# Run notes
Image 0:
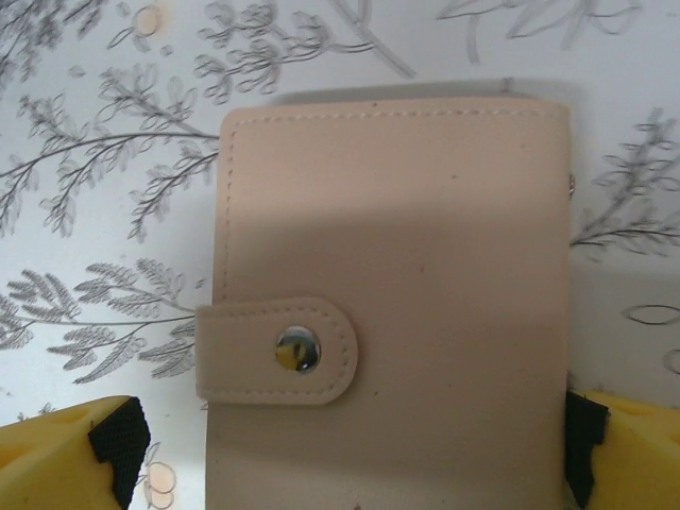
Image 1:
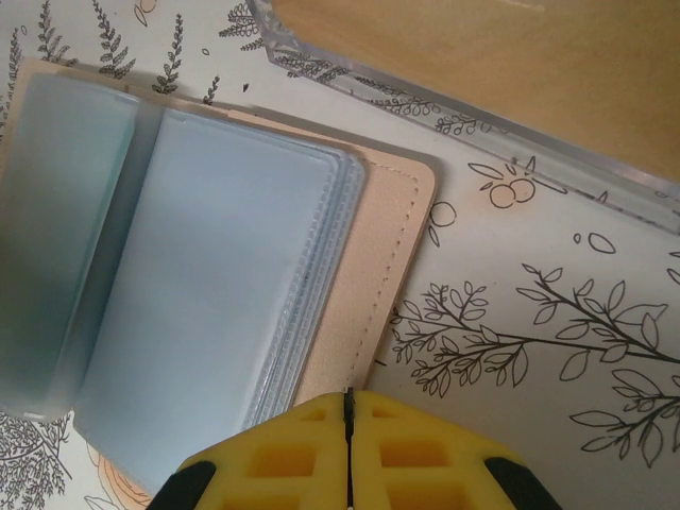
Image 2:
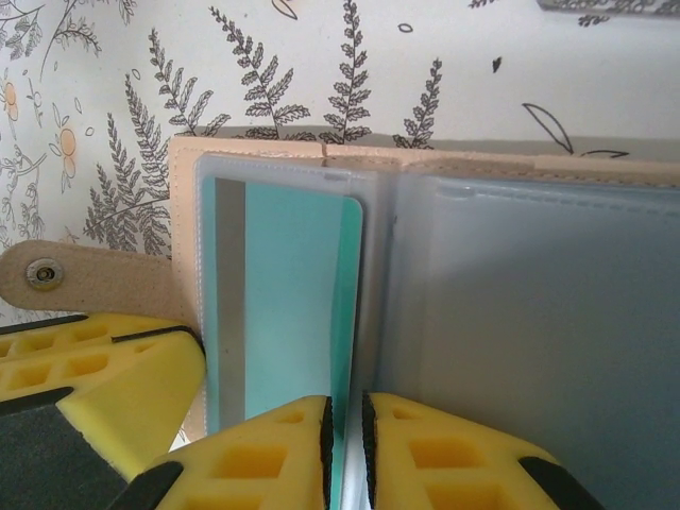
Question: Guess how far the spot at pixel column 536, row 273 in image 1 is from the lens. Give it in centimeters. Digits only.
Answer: 8.2

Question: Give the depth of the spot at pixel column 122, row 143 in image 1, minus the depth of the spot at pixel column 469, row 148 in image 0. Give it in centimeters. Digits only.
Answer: 2.5

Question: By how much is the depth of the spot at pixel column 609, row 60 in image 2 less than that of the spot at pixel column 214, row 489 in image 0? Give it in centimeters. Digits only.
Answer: 2.8

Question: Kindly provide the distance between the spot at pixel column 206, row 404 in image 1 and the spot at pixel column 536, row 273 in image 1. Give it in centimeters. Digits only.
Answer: 8.0

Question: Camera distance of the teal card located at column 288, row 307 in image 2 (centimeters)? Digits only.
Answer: 10.3

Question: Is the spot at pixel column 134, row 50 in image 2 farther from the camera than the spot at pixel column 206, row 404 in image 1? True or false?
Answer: true

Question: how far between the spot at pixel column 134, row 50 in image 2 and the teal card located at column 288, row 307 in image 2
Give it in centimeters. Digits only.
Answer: 10.1

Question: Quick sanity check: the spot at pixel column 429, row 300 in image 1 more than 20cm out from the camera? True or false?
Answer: false

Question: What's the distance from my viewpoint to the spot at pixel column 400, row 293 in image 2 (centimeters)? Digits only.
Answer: 8.6

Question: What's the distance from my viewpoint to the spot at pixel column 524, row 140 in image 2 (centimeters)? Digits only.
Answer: 7.3

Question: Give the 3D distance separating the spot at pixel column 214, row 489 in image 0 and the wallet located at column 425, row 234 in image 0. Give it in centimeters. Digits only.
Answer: 7.4

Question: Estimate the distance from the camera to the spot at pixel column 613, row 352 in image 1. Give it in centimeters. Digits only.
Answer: 7.6

